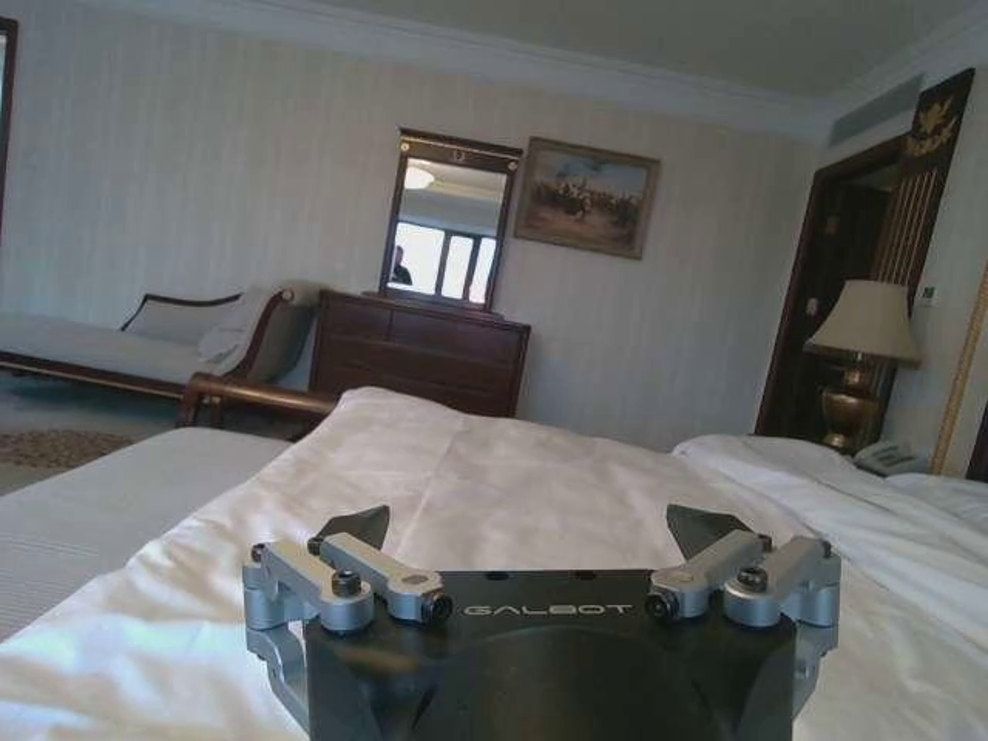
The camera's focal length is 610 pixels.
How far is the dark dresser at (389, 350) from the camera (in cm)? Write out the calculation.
True size ≈ 114.0 cm
Opposite edges: (315, 340), (522, 368)
Apparent size = √((522 - 315)² + (368 - 340)²) = 209 px
Depth = focal length × true size / apparent size = 610 × 114.0 / 209 = 332.7 cm
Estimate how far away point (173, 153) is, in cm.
365.4
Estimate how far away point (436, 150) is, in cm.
362.7
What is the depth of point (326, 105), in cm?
363.7
